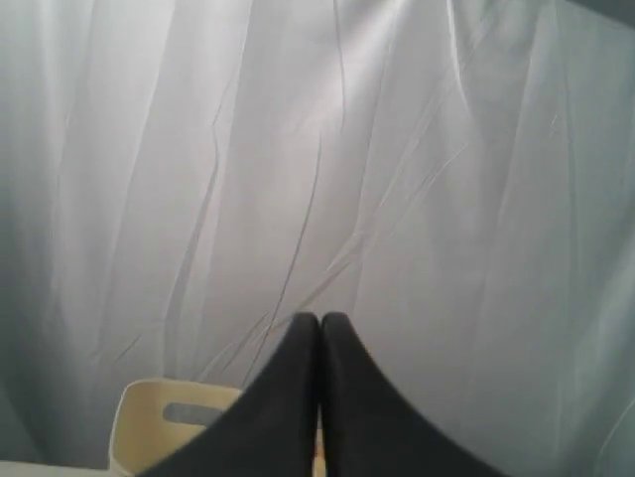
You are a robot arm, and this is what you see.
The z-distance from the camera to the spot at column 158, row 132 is 799 millimetres.
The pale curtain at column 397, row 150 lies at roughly 885 millimetres from the camera.
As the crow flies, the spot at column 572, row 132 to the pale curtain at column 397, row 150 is 341 millimetres.
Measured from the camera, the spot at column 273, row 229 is 838 millimetres away.
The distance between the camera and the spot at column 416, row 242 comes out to 899 millimetres.
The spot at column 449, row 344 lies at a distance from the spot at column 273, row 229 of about 398 millimetres.
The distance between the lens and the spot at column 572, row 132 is 928 millimetres.
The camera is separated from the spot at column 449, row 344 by 918 millimetres.
